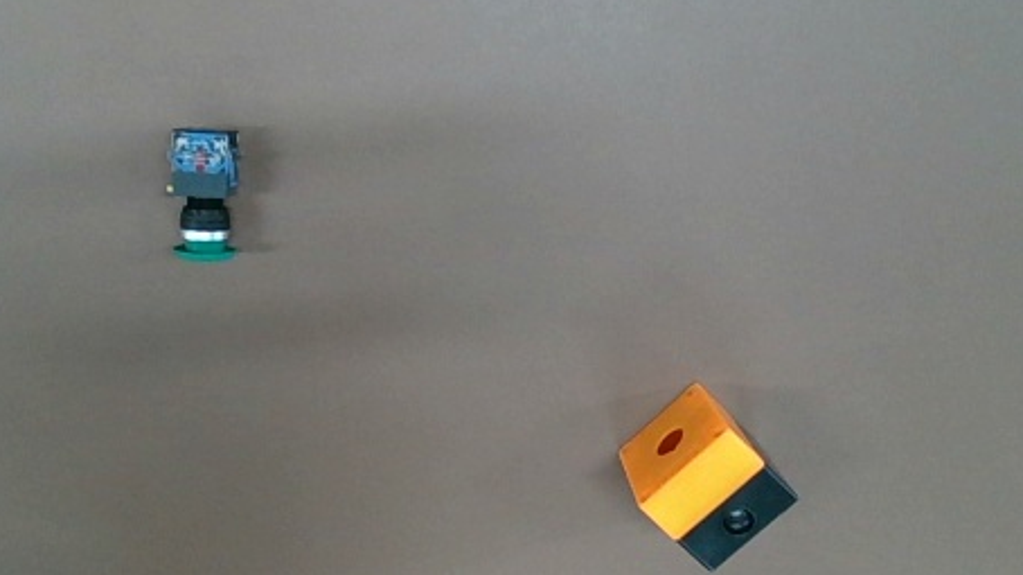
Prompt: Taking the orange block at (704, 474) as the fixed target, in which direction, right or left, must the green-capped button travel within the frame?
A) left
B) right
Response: B

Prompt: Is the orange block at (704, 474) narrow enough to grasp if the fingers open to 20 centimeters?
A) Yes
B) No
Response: A

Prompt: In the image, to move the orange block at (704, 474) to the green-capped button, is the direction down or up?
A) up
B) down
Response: A

